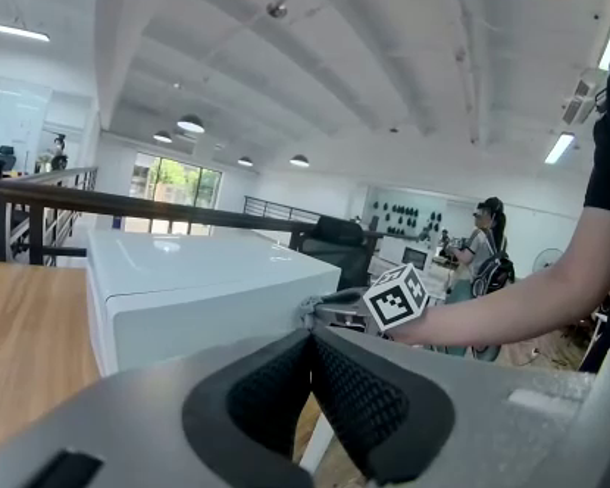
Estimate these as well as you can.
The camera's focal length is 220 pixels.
lens-to-surface at [196, 287] distance (m) = 0.27
distance camera to the surface at [178, 81] (m) = 3.83
the surface at [462, 102] range from camera (m) = 2.93
estimated 3D distance, the surface at [196, 287] to the surface at [324, 81] (m) = 4.46
camera depth of the surface at [241, 40] (m) = 2.65
the surface at [412, 205] range from camera (m) = 5.04
estimated depth of the surface at [479, 122] (m) = 2.94
depth to the surface at [324, 81] (m) = 3.46
